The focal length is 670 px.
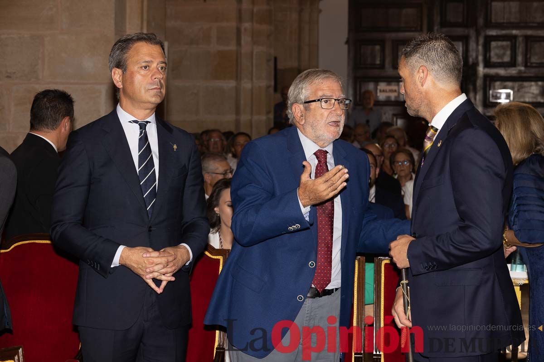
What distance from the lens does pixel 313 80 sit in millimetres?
3086

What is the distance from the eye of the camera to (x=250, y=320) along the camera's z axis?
295 centimetres

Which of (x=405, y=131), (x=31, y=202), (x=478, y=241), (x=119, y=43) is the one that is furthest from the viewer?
(x=405, y=131)

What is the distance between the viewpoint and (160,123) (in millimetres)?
3158

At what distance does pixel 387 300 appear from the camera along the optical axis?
13.2ft

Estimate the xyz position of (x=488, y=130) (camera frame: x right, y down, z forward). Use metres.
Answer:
(0.87, -0.20, 2.71)

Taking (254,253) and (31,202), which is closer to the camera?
(254,253)

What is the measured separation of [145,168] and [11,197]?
588 millimetres

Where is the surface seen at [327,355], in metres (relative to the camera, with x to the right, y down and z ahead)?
(0.26, 0.81, 3.11)

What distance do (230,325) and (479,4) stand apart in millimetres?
11687

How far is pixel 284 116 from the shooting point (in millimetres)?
10977

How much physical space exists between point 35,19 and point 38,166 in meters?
1.93

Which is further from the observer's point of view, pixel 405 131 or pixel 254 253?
pixel 405 131

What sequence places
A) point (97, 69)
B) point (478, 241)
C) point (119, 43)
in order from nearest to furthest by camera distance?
point (478, 241) < point (119, 43) < point (97, 69)

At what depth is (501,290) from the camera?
271cm

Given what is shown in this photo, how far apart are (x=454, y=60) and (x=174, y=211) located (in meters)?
1.40

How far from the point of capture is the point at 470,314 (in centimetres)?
269

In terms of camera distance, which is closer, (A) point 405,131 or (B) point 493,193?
(B) point 493,193

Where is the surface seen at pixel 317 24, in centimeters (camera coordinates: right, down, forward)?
(93, -321, 1371)

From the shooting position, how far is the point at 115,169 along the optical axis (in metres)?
2.91

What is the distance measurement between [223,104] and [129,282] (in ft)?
24.2

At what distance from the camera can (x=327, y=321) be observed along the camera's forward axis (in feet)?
9.98

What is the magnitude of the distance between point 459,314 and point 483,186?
0.53 m
